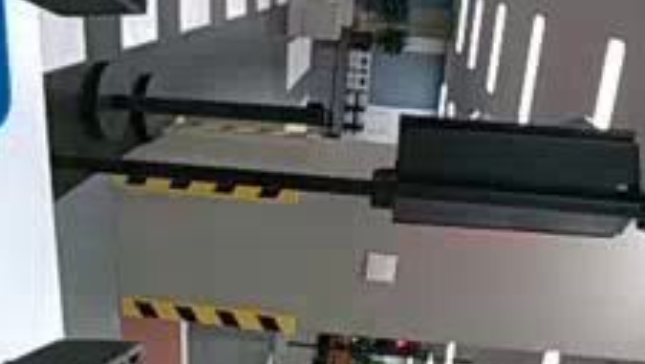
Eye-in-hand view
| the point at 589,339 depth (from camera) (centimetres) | 267 |
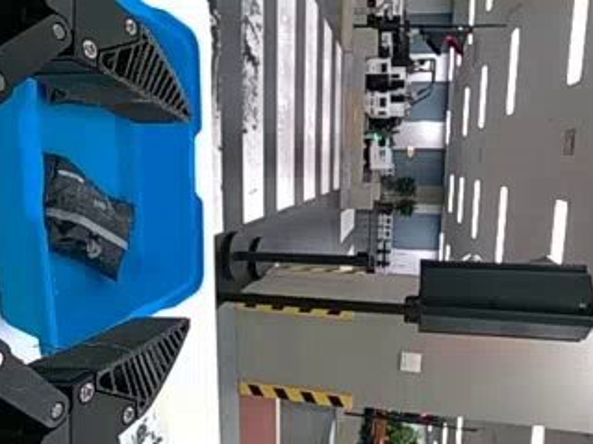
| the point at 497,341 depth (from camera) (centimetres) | 233 |
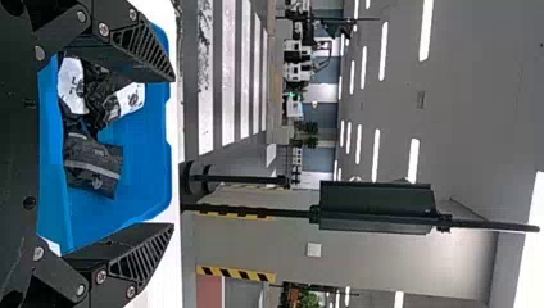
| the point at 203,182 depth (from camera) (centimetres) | 293 |
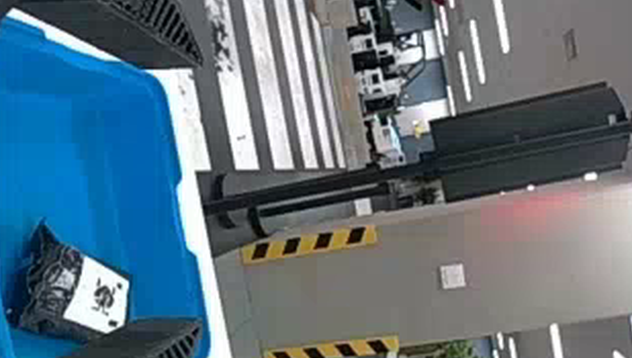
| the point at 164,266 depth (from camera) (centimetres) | 51 |
